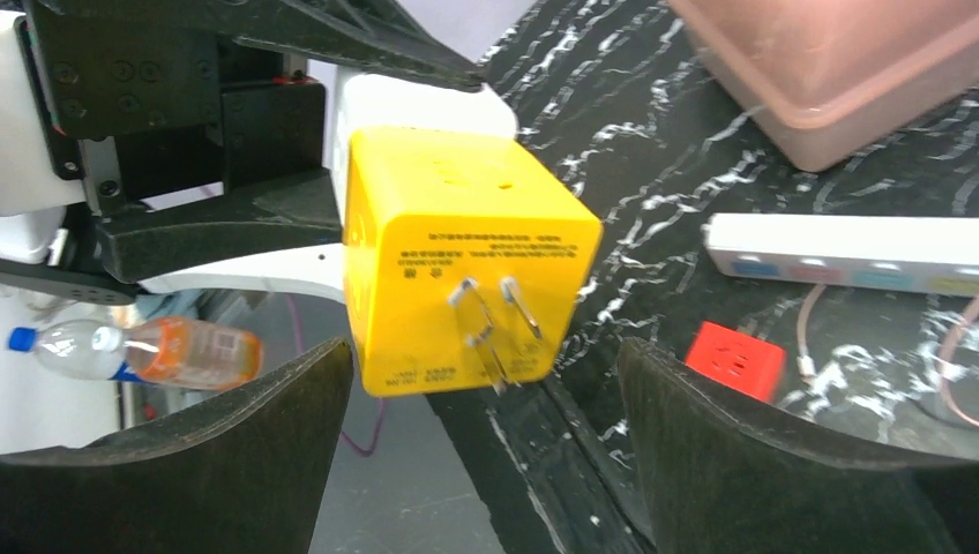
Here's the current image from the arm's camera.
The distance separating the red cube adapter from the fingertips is 29cm.
